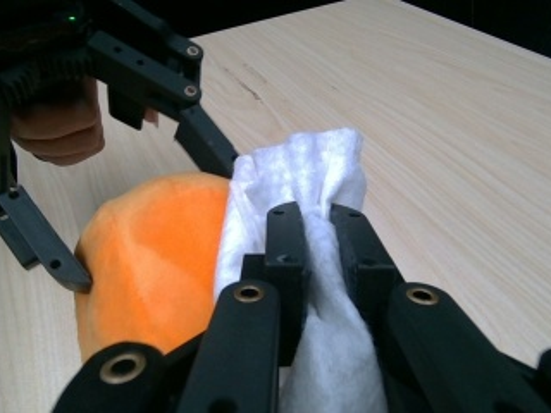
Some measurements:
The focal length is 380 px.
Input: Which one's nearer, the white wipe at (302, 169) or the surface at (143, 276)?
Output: the surface at (143, 276)
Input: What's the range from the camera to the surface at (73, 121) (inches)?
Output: approximately 7.1 in
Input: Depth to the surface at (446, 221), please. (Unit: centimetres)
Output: approximately 27.2 cm
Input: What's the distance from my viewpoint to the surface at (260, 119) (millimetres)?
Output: approximately 374 mm
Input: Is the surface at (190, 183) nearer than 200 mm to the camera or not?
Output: yes
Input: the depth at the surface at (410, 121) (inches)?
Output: approximately 14.3 in
